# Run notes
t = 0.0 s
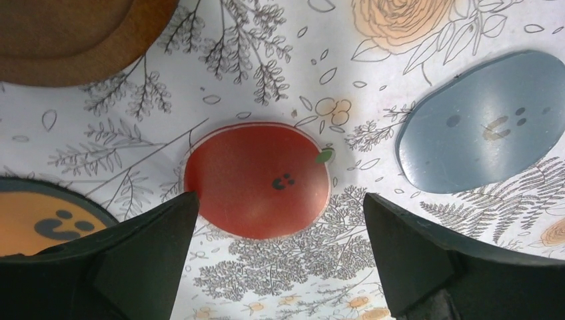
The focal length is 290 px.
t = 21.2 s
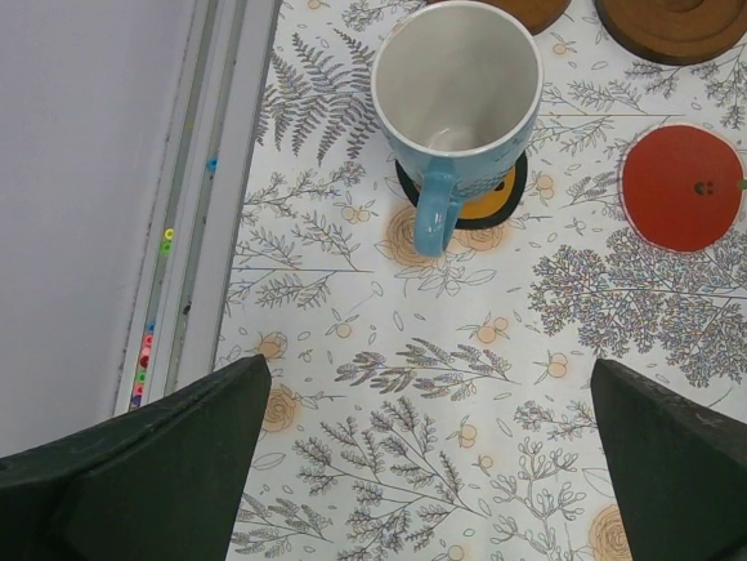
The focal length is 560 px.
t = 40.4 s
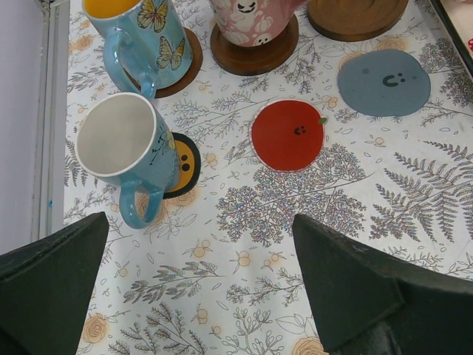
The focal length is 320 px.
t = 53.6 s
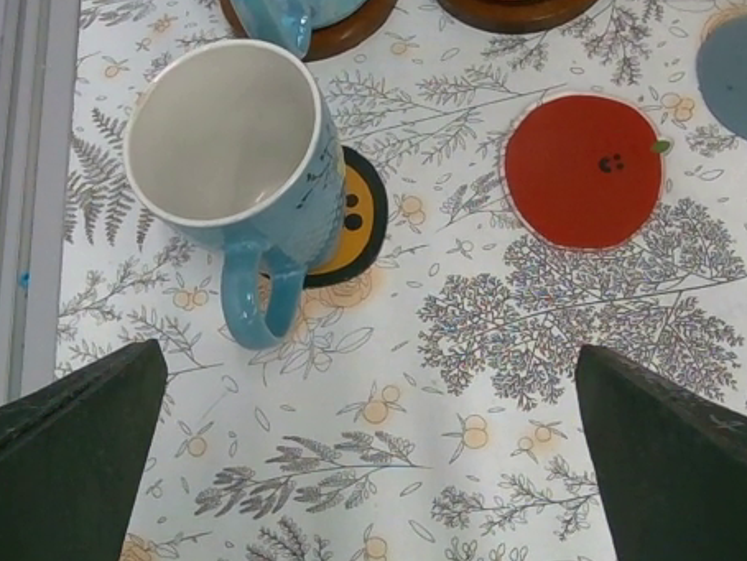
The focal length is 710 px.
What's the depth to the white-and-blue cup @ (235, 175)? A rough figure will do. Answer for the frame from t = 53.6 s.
~35 centimetres.
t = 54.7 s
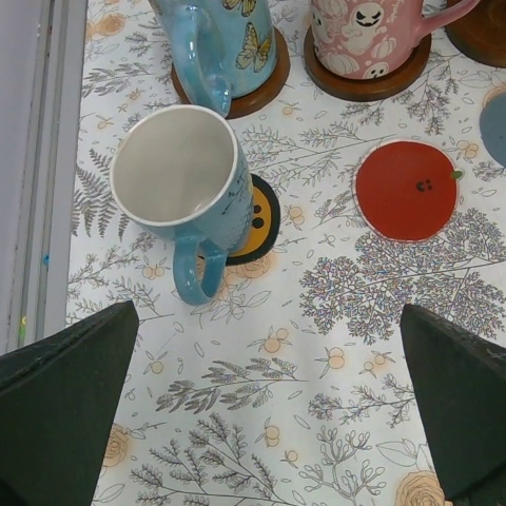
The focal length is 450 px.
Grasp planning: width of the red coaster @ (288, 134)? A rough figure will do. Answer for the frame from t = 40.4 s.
~8 centimetres.
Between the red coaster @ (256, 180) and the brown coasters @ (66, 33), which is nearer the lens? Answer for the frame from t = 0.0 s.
The brown coasters.
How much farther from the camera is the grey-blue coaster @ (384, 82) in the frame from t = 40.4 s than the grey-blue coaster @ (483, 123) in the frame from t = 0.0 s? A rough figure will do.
19 centimetres.
